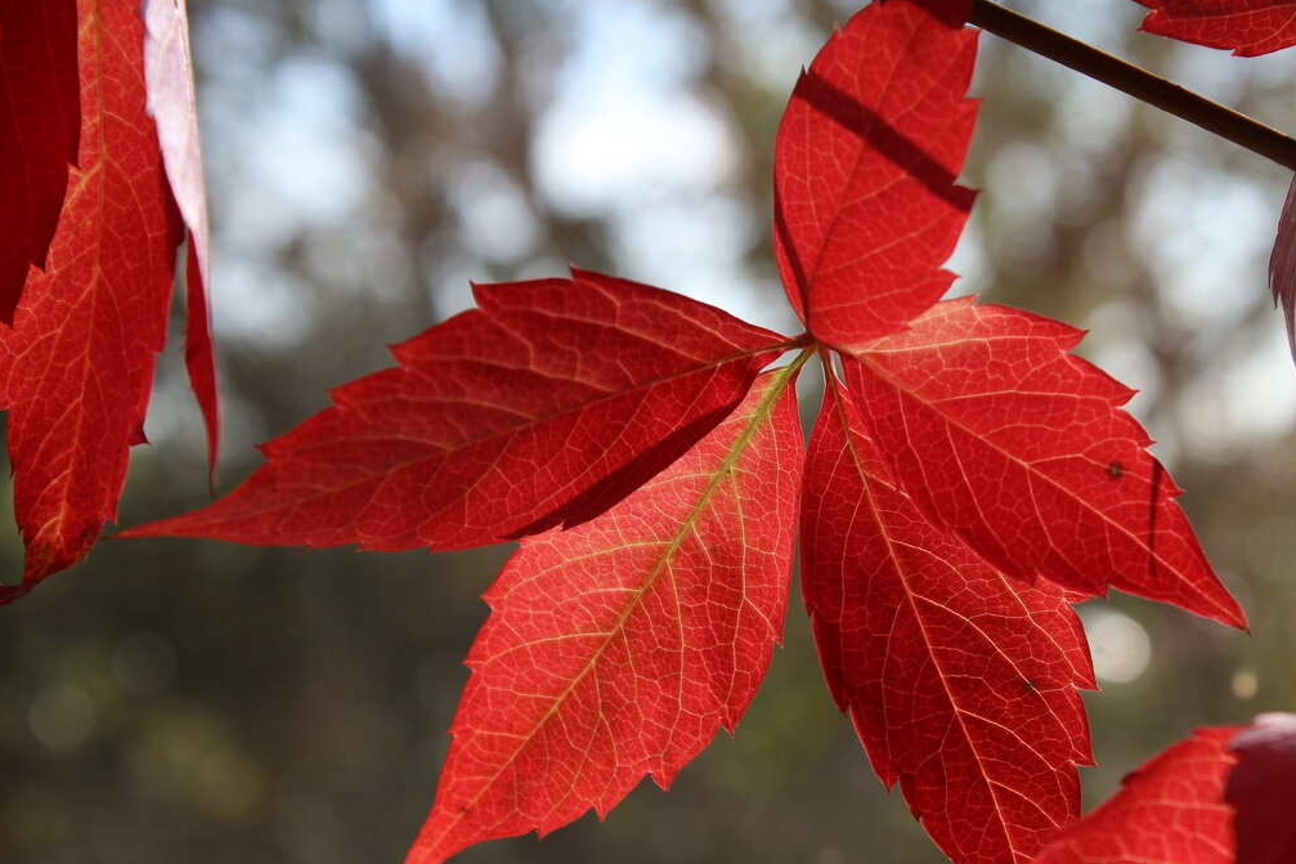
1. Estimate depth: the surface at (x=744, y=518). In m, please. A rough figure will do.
roughly 0.20 m
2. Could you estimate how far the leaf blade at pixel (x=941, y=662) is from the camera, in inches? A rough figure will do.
roughly 7 in
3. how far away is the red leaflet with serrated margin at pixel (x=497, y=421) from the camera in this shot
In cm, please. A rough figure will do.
roughly 17 cm
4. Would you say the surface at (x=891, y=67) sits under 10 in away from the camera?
yes
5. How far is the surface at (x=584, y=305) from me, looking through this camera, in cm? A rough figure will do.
roughly 17 cm
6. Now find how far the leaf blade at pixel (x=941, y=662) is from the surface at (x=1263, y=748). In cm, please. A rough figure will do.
roughly 5 cm
